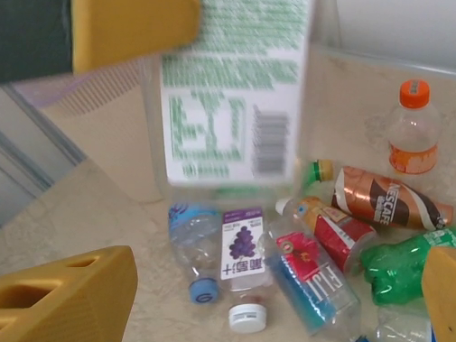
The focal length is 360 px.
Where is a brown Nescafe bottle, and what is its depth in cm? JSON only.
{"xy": [391, 198], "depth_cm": 41.0}
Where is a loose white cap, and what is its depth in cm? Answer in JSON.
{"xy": [248, 316], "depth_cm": 36.8}
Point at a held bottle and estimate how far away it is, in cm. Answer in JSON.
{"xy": [235, 57], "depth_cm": 13.0}
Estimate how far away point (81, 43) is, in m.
0.10
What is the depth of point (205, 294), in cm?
40.5
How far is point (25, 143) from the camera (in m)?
0.67
